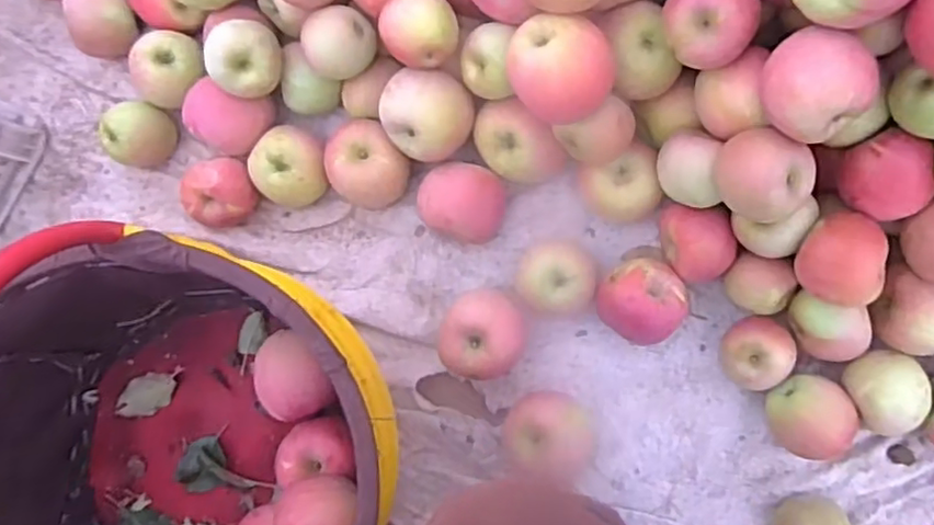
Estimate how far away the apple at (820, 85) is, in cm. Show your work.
Edge pixels: (759, 85), (880, 85)
Physical size ≈ 8.8 cm
Size in pixels = 880 - 759 = 121 px
Focal length ≈ 690 px
Distance from the camera = focal length · physical size / size in pixels = 690 · 8.8 / 121 = 50.2 cm
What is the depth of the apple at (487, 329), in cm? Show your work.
Edge pixels: (482, 289), (482, 380)
Physical size ≈ 8.7 cm
Size in pixels = 380 - 289 = 91 px
Distance from the camera = focal length · physical size / size in pixels = 690 · 8.7 / 91 = 66.0 cm
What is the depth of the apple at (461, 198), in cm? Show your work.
Edge pixels: (416, 203), (506, 203)
Physical size ≈ 8.7 cm
Size in pixels = 506 - 416 = 90 px
Distance from the camera = focal length · physical size / size in pixels = 690 · 8.7 / 90 = 66.7 cm
